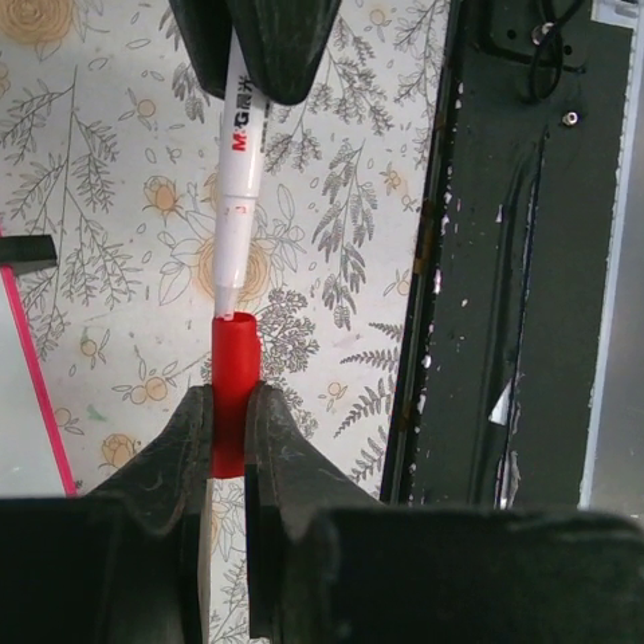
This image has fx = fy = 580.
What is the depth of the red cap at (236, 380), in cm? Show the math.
Physical size: about 3.8 cm
Opposite edges: (236, 311), (236, 476)
Size in the image = 476 - 311 = 165 px
Distance = focal length * physical size / size in the image = 580 * 3.8 / 165 = 13.4 cm
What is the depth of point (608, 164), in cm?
36.9
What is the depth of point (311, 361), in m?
0.333
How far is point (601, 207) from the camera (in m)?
0.369
